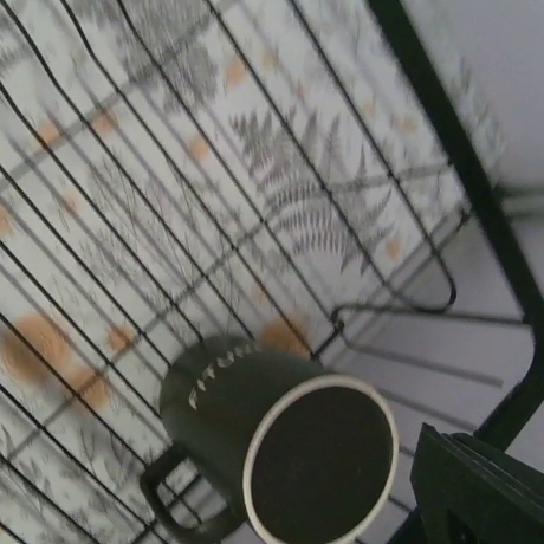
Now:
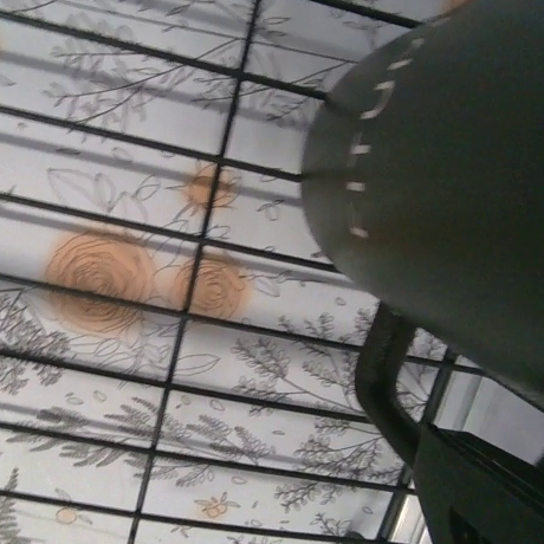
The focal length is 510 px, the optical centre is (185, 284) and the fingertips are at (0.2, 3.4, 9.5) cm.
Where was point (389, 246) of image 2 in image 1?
[201, 417]
